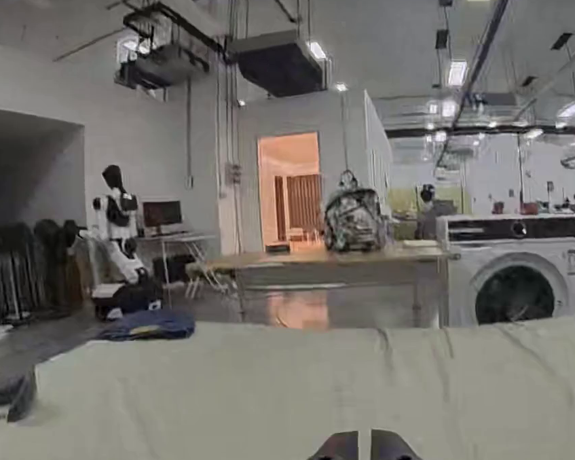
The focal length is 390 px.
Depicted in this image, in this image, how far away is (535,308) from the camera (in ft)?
4.40

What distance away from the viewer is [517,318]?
1.39 metres

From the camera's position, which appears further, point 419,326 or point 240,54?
point 240,54

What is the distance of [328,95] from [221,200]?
257.5 centimetres

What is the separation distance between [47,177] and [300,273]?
497.5 centimetres

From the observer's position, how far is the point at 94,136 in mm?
4882

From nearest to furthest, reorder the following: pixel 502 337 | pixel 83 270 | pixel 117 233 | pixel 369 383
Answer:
pixel 369 383, pixel 502 337, pixel 117 233, pixel 83 270

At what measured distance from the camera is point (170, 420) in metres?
0.55

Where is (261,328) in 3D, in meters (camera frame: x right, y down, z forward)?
(-0.078, 0.279, 1.084)

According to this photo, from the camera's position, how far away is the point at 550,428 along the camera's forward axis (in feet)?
1.29

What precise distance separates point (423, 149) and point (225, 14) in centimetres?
473.6

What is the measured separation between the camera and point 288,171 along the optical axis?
7066mm

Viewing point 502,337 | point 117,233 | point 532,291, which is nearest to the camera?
point 502,337

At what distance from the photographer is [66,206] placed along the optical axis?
475.7 centimetres

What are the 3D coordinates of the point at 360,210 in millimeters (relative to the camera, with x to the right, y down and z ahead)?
(284, -77, 1502)

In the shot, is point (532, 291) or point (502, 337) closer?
point (502, 337)

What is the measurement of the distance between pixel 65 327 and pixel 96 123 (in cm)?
281.9

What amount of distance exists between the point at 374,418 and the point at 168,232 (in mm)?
5602

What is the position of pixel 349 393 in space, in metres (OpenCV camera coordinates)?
(0.100, 0.280, 0.618)

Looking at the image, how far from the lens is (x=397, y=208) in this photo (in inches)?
297.50

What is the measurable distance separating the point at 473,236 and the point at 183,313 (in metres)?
1.09

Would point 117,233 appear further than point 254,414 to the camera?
Yes

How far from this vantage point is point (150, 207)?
212.78 inches
